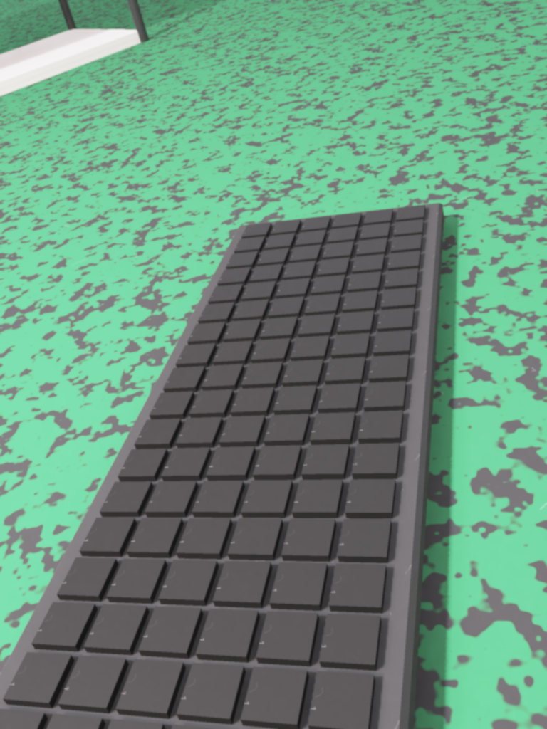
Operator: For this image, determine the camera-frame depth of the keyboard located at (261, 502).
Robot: 27.2 centimeters.
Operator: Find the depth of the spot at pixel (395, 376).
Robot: 31.5 centimeters.
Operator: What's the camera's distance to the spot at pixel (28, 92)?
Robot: 106.8 centimeters.
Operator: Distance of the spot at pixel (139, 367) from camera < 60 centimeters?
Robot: Yep.
